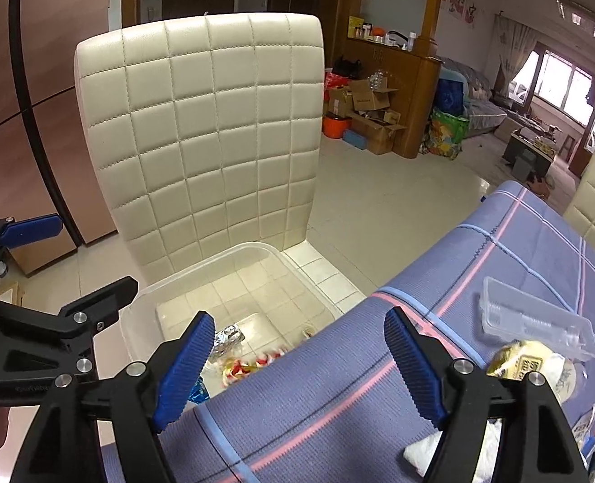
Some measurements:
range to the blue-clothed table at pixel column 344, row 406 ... 15 cm
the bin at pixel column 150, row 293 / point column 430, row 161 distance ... 236 cm
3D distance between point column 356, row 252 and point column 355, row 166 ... 84 cm
